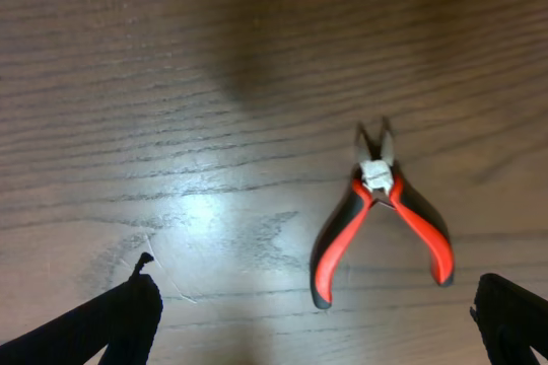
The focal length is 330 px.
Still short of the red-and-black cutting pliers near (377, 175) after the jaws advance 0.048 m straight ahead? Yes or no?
yes
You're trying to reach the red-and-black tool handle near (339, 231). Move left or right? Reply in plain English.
The lateral correction needed for the red-and-black tool handle near (339, 231) is to the right.
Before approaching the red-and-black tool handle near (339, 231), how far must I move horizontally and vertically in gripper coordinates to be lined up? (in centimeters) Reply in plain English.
The alignment correction needed for the red-and-black tool handle near (339, 231) in the gripper's frame is 1.3 cm right and 2.5 cm down.
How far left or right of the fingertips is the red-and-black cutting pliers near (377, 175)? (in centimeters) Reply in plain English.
The left/right displacement of the red-and-black cutting pliers near (377, 175) relative to the tool tip is 3.0 cm right.
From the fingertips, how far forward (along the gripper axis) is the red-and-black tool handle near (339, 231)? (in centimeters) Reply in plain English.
In the pointing direction, the distance still to close between the jaws and the red-and-black tool handle near (339, 231) is 7.4 cm.
